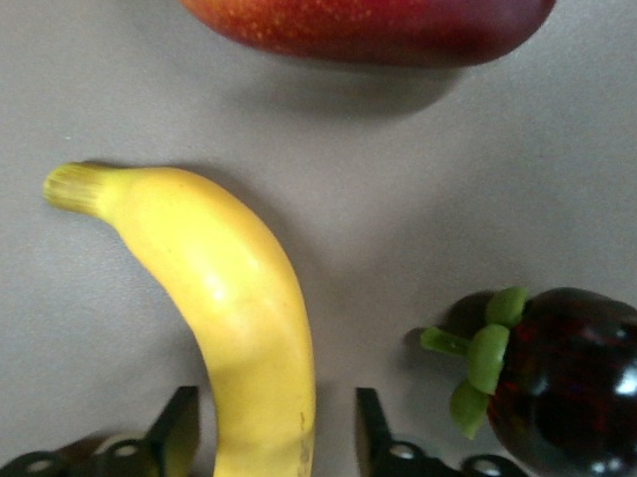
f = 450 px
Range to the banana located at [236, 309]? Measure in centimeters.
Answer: 13.6 cm
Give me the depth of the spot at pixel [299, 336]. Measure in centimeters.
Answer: 14.2 cm
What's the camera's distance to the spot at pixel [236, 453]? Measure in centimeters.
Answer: 14.2 cm
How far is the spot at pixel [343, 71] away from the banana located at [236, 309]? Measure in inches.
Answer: 3.6 in
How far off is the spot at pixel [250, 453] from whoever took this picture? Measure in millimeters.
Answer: 141 mm
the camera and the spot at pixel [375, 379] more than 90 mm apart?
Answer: yes
